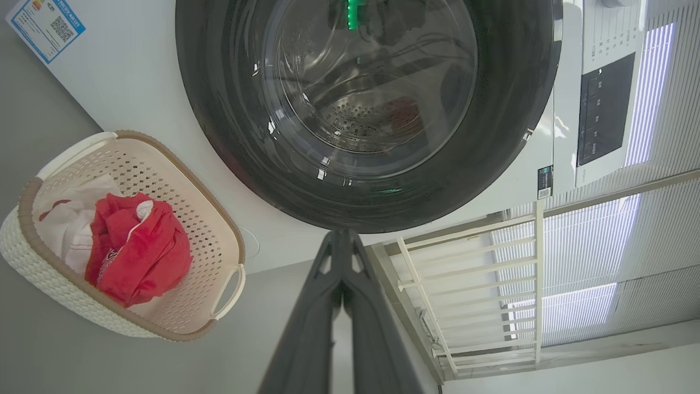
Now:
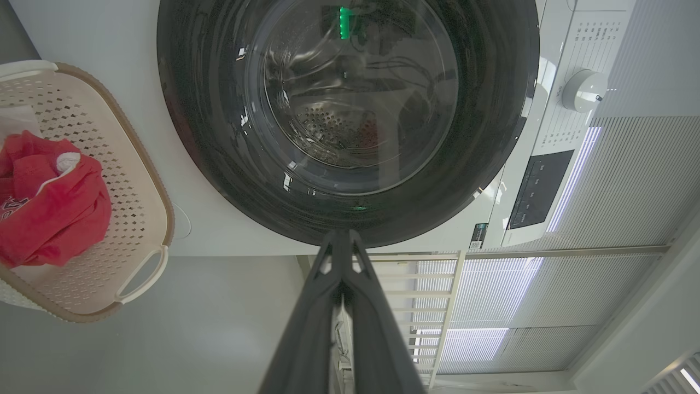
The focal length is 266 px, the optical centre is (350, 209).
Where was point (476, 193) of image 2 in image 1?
[526, 136]
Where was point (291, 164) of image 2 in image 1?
[324, 160]
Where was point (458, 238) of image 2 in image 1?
[523, 190]
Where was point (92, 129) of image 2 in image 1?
[158, 179]
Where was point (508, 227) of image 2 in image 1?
[579, 164]
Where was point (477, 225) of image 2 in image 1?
[540, 171]
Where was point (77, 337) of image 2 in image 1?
[190, 356]
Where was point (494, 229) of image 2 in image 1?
[561, 169]
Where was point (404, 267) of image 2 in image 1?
[476, 241]
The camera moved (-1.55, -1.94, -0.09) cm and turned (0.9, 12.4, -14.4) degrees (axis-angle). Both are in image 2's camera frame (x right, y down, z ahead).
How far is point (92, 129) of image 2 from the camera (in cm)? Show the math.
In image 1: (158, 179)
Lens distortion: too large to triangulate
Depth ≈ 37.3 cm
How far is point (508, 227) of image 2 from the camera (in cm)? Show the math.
In image 1: (579, 164)
Lens distortion: too large to triangulate
Depth ≈ 52.2 cm
